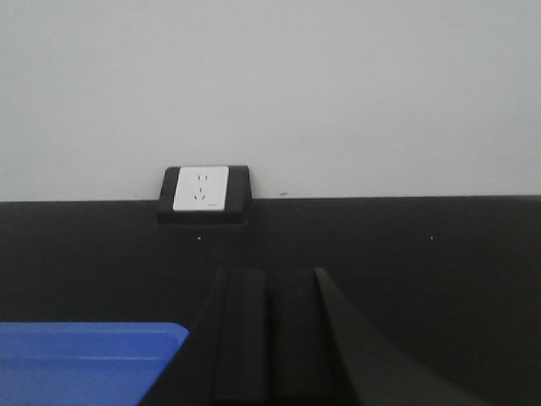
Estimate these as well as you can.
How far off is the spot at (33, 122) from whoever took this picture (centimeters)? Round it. 75 cm
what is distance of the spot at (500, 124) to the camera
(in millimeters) 662 mm
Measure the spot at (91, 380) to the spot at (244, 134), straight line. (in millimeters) 430 mm
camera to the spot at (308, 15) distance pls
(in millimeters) 623 mm
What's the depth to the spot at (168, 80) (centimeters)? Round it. 69 cm
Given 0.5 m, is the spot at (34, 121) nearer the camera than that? no
